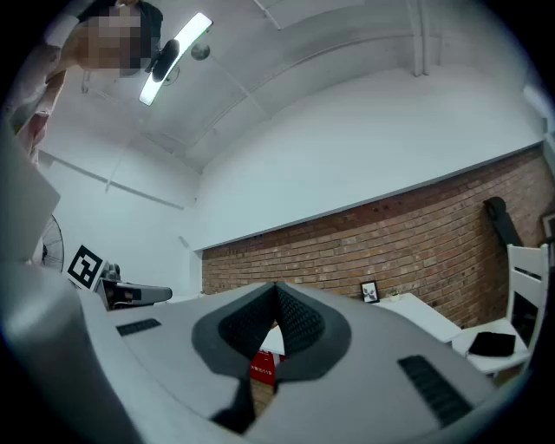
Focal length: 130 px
1. Q: distance between the surface at (208, 199) and the surface at (384, 119)? Report lengths in m. Roughly is fine. Answer in JSON.
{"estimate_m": 2.4}
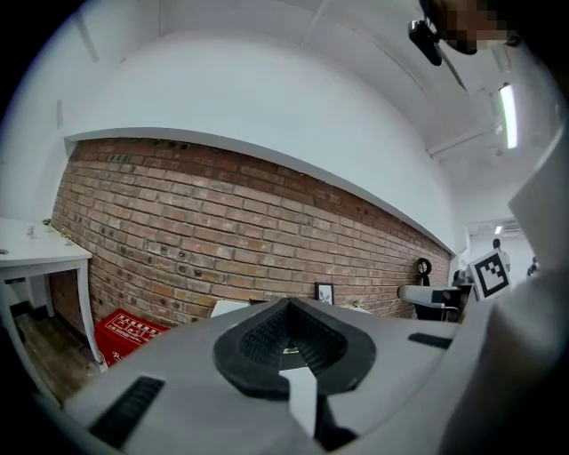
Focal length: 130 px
2. Q: distance between the surface at (372, 233) and the surface at (190, 244)? Report lengths in m. Roughly is fine. Answer in JSON.
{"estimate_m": 1.1}
